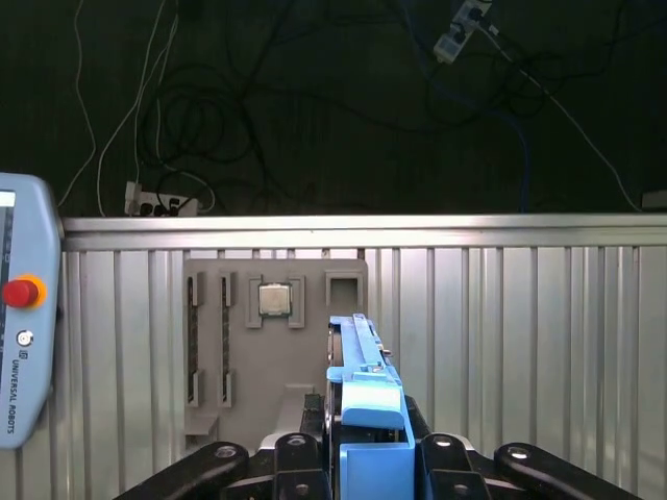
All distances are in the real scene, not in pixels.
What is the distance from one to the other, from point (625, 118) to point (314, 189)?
103.0 centimetres

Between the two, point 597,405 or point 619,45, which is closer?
point 597,405

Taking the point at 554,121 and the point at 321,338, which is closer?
the point at 321,338

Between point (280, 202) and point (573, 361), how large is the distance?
3.184 feet

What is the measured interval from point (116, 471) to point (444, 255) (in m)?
0.454

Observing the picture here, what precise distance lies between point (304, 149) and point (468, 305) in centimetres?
93.4

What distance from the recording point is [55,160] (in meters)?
1.286

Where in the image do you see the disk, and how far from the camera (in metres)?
(360, 353), 0.173 metres

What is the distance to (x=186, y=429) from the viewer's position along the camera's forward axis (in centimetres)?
43.0

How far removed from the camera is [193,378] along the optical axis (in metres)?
0.444

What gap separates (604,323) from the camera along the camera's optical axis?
0.475 m

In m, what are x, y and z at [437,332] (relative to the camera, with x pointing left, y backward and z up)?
(-0.119, -0.472, -0.088)

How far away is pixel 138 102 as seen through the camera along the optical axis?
1.280m

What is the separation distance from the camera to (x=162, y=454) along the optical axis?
47.1 cm

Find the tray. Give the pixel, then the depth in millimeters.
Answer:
[277, 365], 462 millimeters

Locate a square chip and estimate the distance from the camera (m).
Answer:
[275,300], 0.449 m

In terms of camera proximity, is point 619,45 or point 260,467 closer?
point 260,467

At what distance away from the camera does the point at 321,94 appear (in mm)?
1281

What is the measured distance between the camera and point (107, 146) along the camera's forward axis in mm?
1283

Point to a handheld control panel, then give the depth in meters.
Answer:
(25, 322), 0.431 meters

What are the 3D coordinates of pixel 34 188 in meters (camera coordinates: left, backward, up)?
(0.316, -0.431, 0.072)
